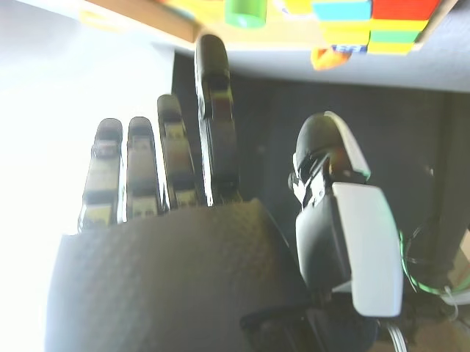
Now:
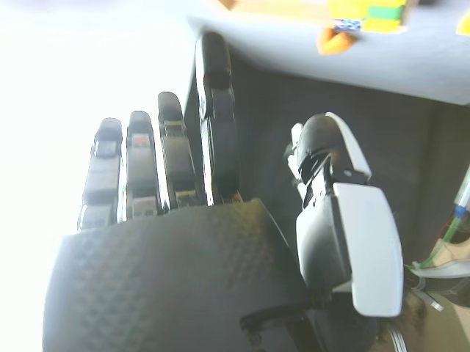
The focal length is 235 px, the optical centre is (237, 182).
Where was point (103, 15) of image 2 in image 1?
[51, 62]
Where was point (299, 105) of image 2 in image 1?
[296, 111]
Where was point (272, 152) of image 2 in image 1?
[273, 165]
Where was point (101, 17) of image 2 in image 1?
[49, 65]
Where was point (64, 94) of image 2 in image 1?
[24, 160]
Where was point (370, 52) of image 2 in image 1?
[371, 56]
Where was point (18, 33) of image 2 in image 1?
out of view
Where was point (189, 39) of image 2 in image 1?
[159, 66]
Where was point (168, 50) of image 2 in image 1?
[136, 83]
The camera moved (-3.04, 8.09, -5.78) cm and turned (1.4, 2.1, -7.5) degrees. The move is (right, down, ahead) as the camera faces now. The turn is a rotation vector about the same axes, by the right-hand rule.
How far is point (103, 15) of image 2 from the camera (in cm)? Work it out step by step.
Match in image 1: (51, 62)
Lens distortion: too large to triangulate
Depth by eye ≈ 37.0 cm
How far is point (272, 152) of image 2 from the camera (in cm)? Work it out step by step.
Match in image 1: (273, 165)
Lens distortion: small
Without the rotation = (273, 165) rotated by (-1.4, -2.1, 7.5) degrees = (266, 175)
Shift in y = 175 - 152 = 23 px
Pixels from centre = 175 - 182 = -7 px
Depth = (focal length × move down - pixels from centre × move ahead) / shift = (235 × 8.09 - (-7) × (-5.78)) / 23 = (1901.15 - 40.46) / 23 = 1860.69 / 23 = 80.9 cm
